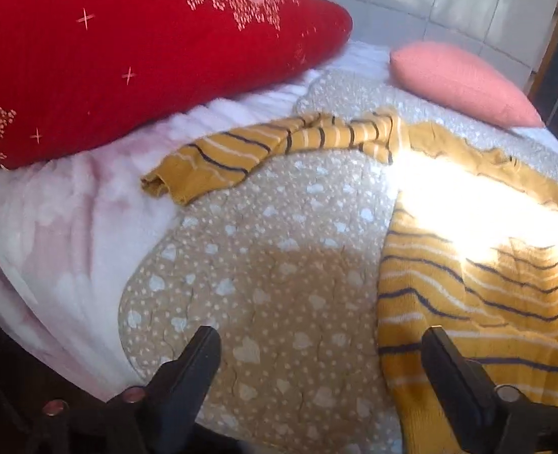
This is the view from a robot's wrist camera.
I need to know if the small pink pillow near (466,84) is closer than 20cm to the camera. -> Nope
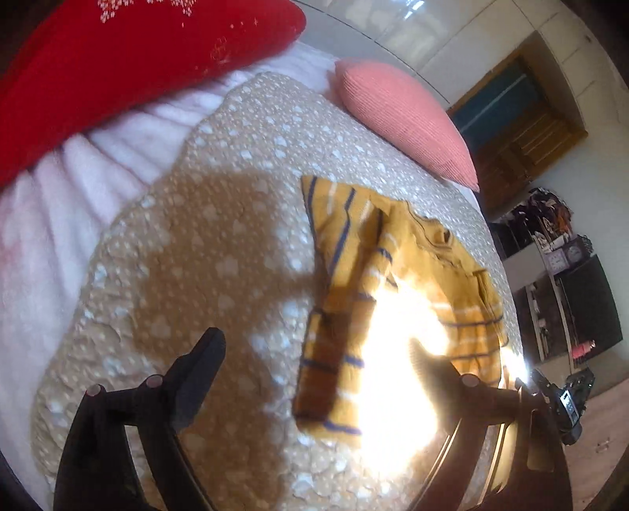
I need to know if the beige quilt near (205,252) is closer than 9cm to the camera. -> Nope
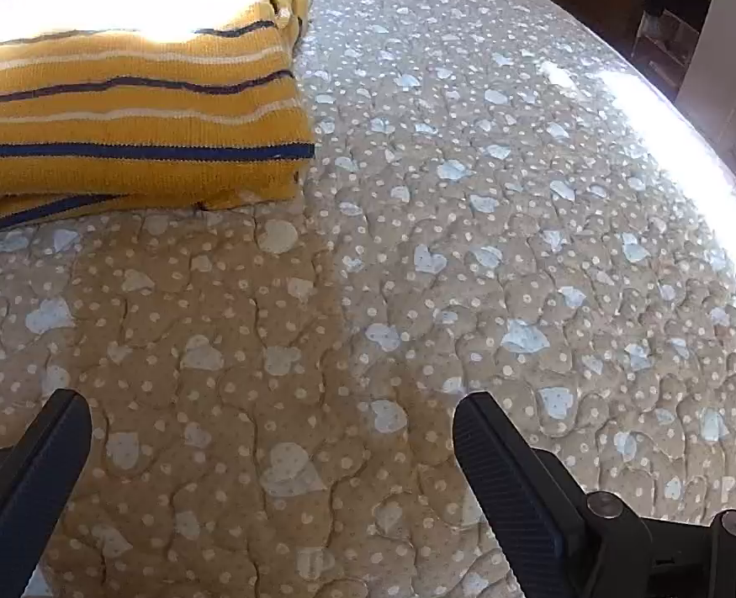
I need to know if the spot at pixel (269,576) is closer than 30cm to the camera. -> Yep
